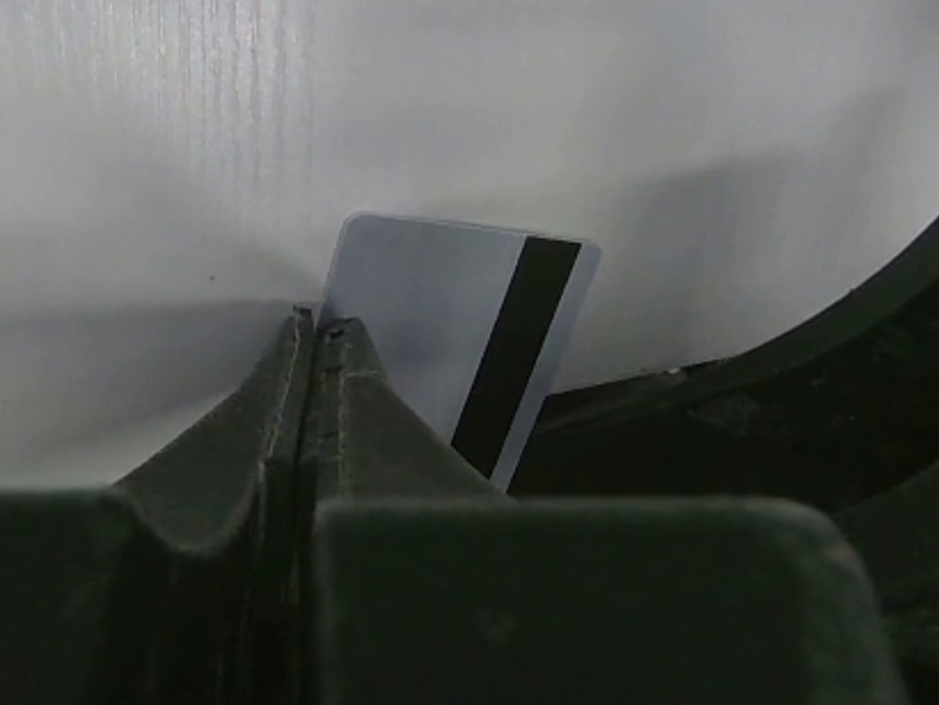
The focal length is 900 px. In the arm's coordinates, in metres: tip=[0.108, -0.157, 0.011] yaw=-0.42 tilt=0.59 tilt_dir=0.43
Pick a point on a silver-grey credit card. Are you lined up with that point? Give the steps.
Silver-grey credit card: pixel (466, 307)
Where the gripper would land: (325, 329)
Offset right in the image ≈ 0.027 m
Offset up in the image ≈ -0.002 m
Image right, in the arm's axes = (cos(yaw), sin(yaw)) = (cos(-0.42), sin(-0.42)) = (0.913, -0.408)
Image up, in the arm's axes = (-sin(yaw), cos(yaw)) = (0.408, 0.913)
Move = offset right × image right + offset up × image up = 0.027 × (0.913, -0.408) + (-0.002) × (0.408, 0.913) = (0.024, -0.013) m
Goal = tip + move = (0.108, -0.157) + (0.024, -0.013) = (0.132, -0.170) m
Length of the move = √(0.024² + (-0.013)²) = 0.027 m
Lined up (within 0.02 m)? 0.027 ≥ 0.02, so no
